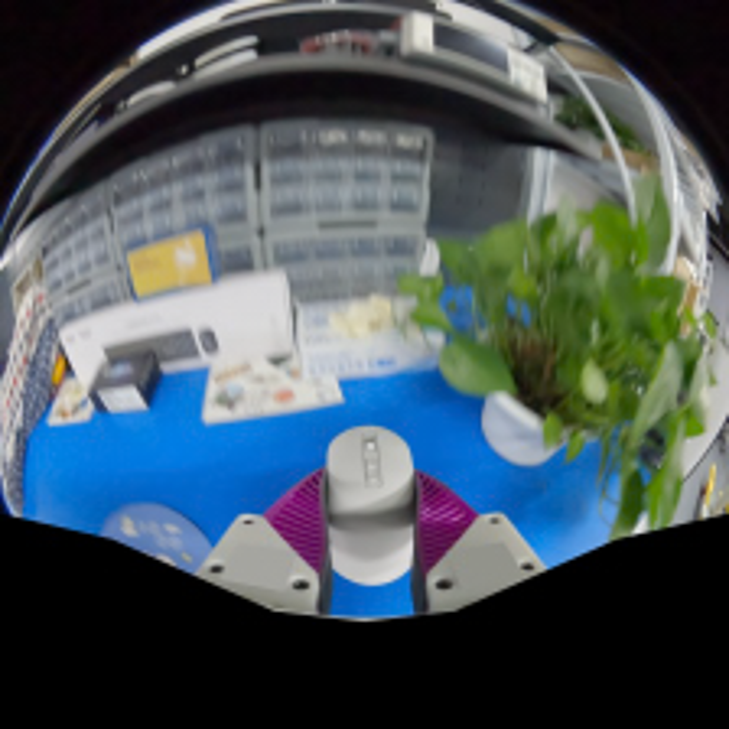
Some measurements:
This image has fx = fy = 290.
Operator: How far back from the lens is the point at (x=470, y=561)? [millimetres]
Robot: roughly 68 millimeters
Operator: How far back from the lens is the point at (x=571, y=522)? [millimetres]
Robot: roughly 236 millimeters
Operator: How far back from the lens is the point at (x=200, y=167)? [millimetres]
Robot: roughly 294 millimeters
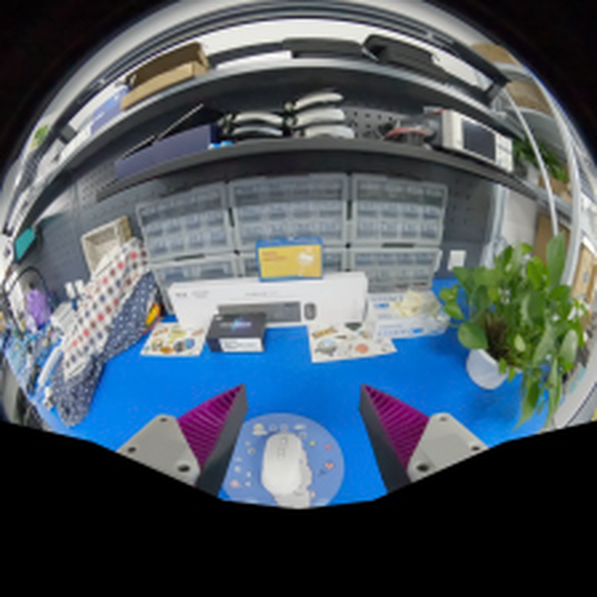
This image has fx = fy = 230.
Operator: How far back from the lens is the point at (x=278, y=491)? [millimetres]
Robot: roughly 268 millimeters
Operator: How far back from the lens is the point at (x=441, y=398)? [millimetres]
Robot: roughly 391 millimeters
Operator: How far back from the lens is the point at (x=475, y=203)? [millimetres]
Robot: roughly 635 millimeters
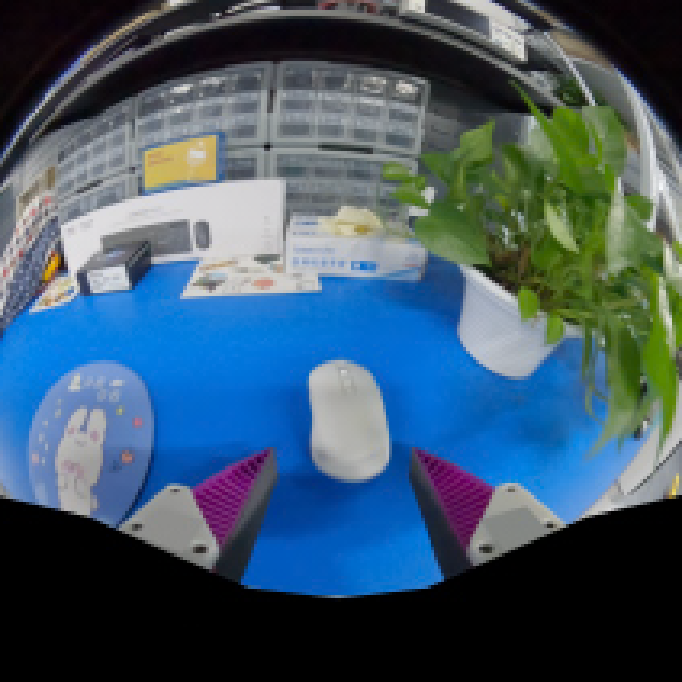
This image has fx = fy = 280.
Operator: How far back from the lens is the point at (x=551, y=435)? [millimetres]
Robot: roughly 237 millimeters
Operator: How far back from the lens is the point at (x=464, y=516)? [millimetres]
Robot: roughly 80 millimeters
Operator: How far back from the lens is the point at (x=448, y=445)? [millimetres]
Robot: roughly 230 millimeters
